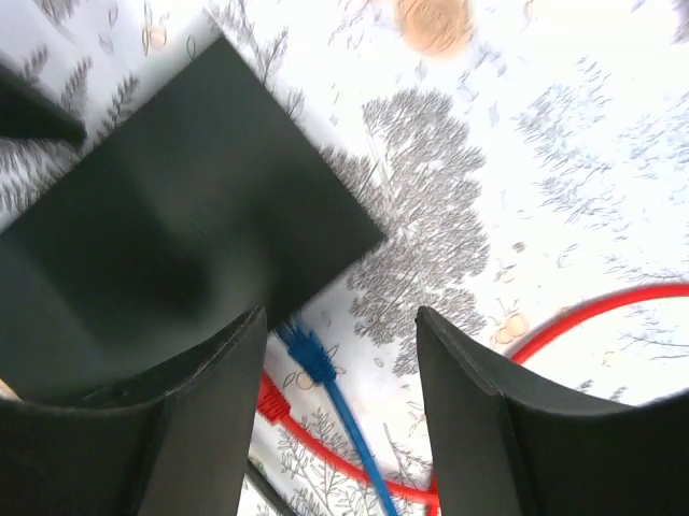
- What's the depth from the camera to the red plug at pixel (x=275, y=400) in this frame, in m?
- 0.197 meters.
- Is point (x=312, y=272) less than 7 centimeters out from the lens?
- No.
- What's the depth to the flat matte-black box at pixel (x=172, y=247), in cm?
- 16.4 centimeters.
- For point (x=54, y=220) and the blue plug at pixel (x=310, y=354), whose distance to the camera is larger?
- The blue plug at pixel (x=310, y=354).
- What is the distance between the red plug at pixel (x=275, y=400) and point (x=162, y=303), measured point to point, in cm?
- 6.9 centimeters.
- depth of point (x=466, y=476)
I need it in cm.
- 8.7 centimeters.
